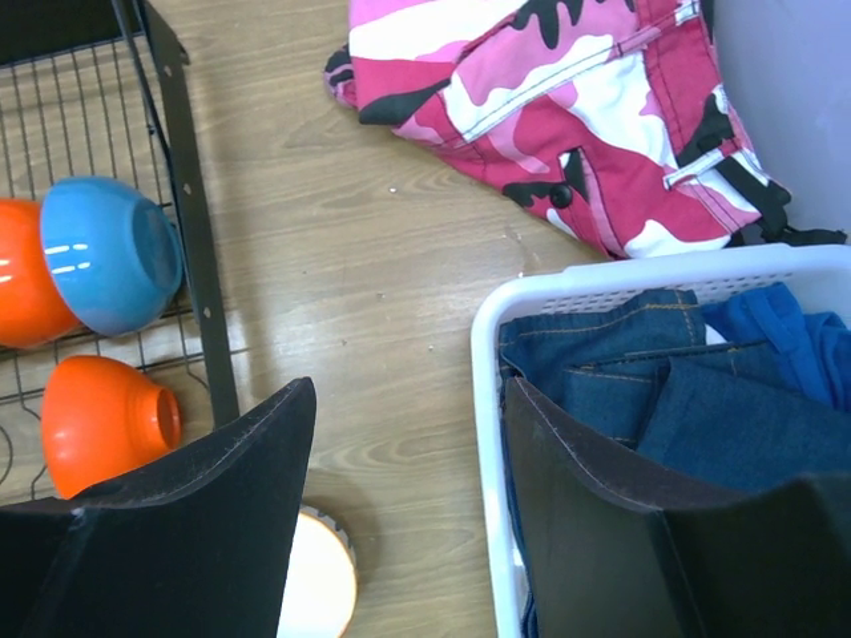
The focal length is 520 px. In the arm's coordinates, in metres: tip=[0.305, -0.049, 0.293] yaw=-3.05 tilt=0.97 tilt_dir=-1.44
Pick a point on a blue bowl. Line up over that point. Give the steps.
Blue bowl: at (111, 245)
Where the gripper would land: (441, 380)
Gap right in the picture ≈ -0.212 m
Gap up in the picture ≈ 0.091 m
Picture right, in the arm's axes = (cos(yaw), sin(yaw)) = (cos(-3.05), sin(-3.05)) = (-0.996, -0.091)
Picture up, in the arm's axes = (-sin(yaw), cos(yaw)) = (0.091, -0.996)
Move = gap right · picture right + gap up · picture up = -0.212 · (-0.996, -0.091) + 0.091 · (0.091, -0.996) = (0.219, -0.071) m
New position = tip + move = (0.305, -0.049) + (0.219, -0.071) = (0.524, -0.120) m
Length of the move = √(0.219² + (-0.071)²) = 0.230 m
Lined up before the move (within 0.02 m)? 0.230 ≥ 0.02, so no
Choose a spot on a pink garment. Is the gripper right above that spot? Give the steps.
Pink garment: at (587, 106)
Where the gripper would land: (441, 380)
Gap right in the picture ≈ 0.106 m
Gap up in the picture ≈ 0.188 m
Picture right, in the arm's axes = (cos(yaw), sin(yaw)) = (cos(-3.05), sin(-3.05)) = (-0.996, -0.091)
Picture up, in the arm's axes = (-sin(yaw), cos(yaw)) = (0.091, -0.996)
Move = gap right · picture right + gap up · picture up = 0.106 · (-0.996, -0.091) + 0.188 · (0.091, -0.996) = (-0.088, -0.197) m
New position = tip + move = (0.305, -0.049) + (-0.088, -0.197) = (0.217, -0.246) m
Length of the move = √((-0.088)² + (-0.197)²) = 0.216 m
Lined up (within 0.02 m)? 0.216 ≥ 0.02, so no
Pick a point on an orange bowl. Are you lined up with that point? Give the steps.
Orange bowl: at (36, 315)
Where the gripper would land: (441, 380)
Gap right in the picture ≈ -0.277 m
Gap up in the picture ≈ 0.048 m
Picture right, in the arm's axes = (cos(yaw), sin(yaw)) = (cos(-3.05), sin(-3.05)) = (-0.996, -0.091)
Picture up, in the arm's axes = (-sin(yaw), cos(yaw)) = (0.091, -0.996)
Move = gap right · picture right + gap up · picture up = -0.277 · (-0.996, -0.091) + 0.048 · (0.091, -0.996) = (0.280, -0.023) m
New position = tip + move = (0.305, -0.049) + (0.280, -0.023) = (0.585, -0.072) m
Length of the move = √(0.280² + (-0.023)²) = 0.281 m
Lined up (within 0.02 m)? 0.281 ≥ 0.02, so no
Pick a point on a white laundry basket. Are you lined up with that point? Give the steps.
White laundry basket: at (817, 273)
Where the gripper would land: (441, 380)
Gap right in the picture ≈ 0.242 m
Gap up in the picture ≈ 0.066 m
Picture right, in the arm's axes = (cos(yaw), sin(yaw)) = (cos(-3.05), sin(-3.05)) = (-0.996, -0.091)
Picture up, in the arm's axes = (-sin(yaw), cos(yaw)) = (0.091, -0.996)
Move = gap right · picture right + gap up · picture up = 0.242 · (-0.996, -0.091) + 0.066 · (0.091, -0.996) = (-0.235, -0.088) m
New position = tip + move = (0.305, -0.049) + (-0.235, -0.088) = (0.070, -0.137) m
Length of the move = √((-0.235)² + (-0.088)²) = 0.251 m
Lined up (within 0.02 m)? 0.251 ≥ 0.02, so no
